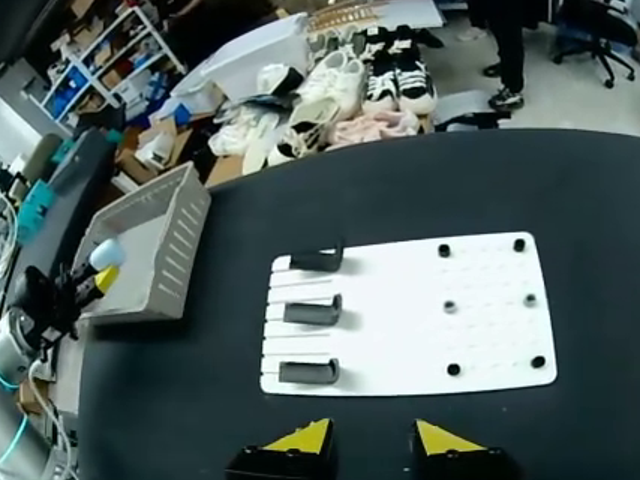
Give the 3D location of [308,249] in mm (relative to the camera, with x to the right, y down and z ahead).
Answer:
(-15, 12, 387)

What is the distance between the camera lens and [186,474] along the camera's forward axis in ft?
0.971

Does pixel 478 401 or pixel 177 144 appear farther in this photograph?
pixel 177 144

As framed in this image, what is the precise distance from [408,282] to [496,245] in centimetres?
10.2

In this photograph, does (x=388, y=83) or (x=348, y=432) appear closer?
(x=348, y=432)

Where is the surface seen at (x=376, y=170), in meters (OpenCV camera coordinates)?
(0.073, -0.095, 0.414)

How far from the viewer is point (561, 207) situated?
0.289m

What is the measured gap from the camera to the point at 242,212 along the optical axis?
18.75 inches

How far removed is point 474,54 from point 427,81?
152.2 cm

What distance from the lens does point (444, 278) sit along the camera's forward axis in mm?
294

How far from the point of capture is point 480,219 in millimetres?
320

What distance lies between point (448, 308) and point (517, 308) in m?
0.069

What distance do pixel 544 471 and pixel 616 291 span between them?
20.1cm

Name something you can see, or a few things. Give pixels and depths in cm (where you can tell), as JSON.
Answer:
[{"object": "board", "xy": [403, 311], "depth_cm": 29.3}, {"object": "box", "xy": [158, 243]}]

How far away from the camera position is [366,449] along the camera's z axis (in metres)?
0.244

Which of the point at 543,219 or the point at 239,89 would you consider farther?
the point at 239,89

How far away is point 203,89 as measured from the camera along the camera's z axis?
164.8cm

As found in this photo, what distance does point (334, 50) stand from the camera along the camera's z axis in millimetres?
1069
